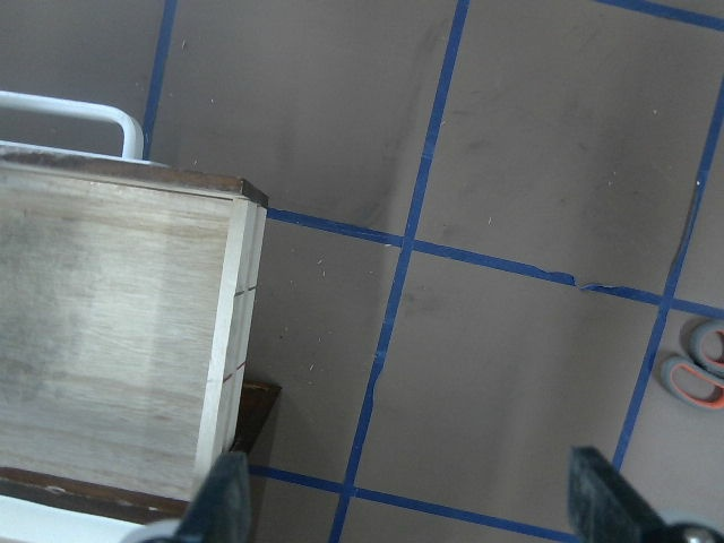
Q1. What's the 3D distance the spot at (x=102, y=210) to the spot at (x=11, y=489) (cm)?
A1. 17.4 centimetres

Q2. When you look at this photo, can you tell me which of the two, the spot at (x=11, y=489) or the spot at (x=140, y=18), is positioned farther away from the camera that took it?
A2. the spot at (x=140, y=18)

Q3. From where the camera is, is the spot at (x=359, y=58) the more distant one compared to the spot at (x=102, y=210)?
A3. yes

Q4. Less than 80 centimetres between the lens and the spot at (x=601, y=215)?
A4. yes

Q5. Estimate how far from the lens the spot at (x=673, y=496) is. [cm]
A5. 49.6 centimetres

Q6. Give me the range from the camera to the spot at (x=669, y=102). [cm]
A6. 45.1 centimetres

